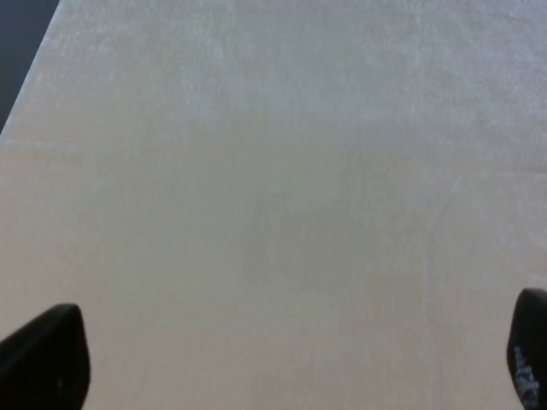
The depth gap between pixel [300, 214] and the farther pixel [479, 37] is 111 millimetres.
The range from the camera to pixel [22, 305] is 353 millimetres.
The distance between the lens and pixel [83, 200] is 401 millimetres.
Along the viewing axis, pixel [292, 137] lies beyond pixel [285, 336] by 92 millimetres.
